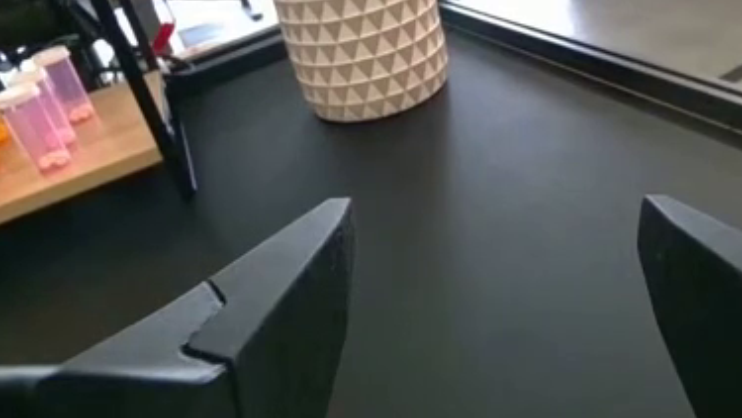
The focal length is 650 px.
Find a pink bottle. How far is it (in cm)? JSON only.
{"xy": [16, 100], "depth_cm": 44.0}
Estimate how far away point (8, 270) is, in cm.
44.3
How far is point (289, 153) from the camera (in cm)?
51.0
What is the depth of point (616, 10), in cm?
279.8
